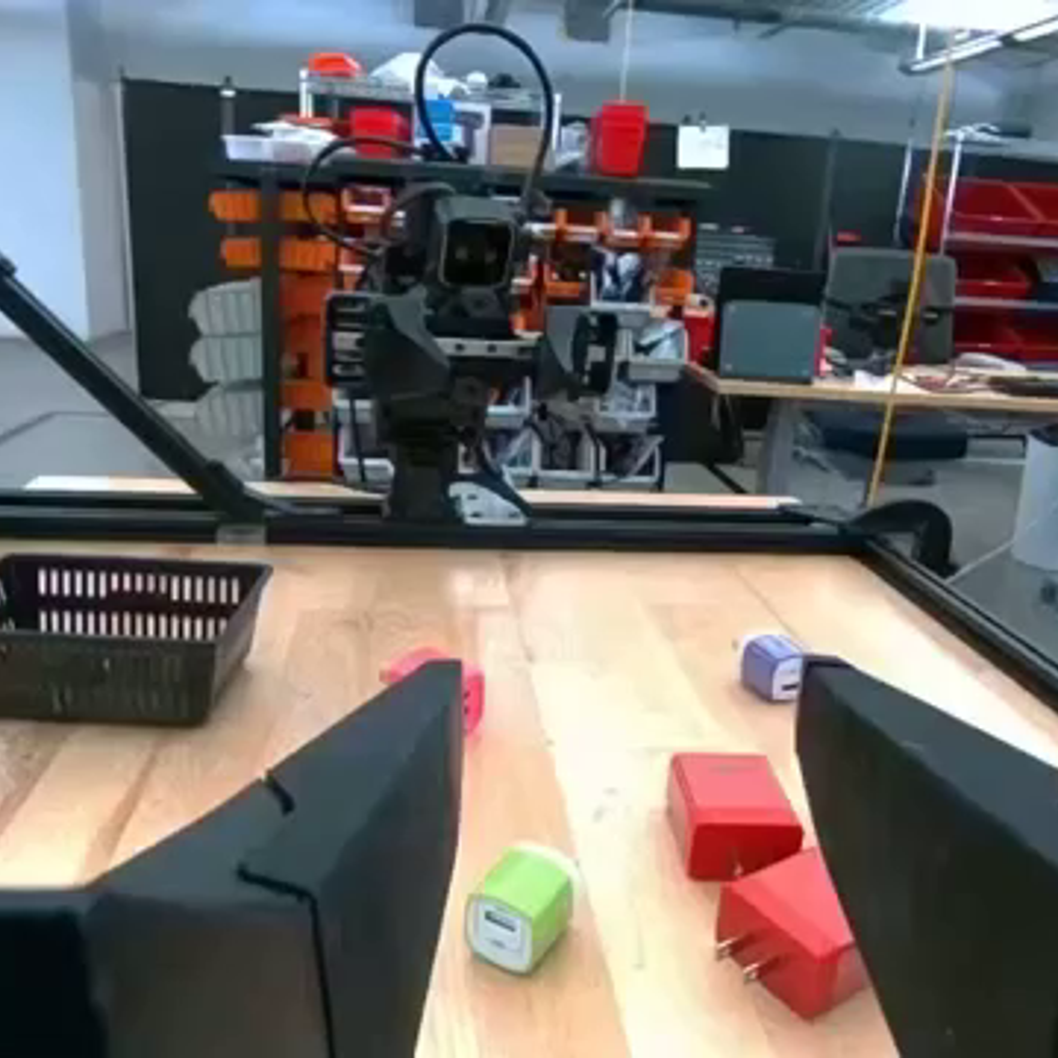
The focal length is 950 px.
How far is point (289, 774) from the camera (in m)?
0.07
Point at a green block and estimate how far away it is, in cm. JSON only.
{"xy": [515, 906], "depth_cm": 32.5}
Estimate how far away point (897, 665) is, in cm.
59.6
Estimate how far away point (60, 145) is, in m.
4.76
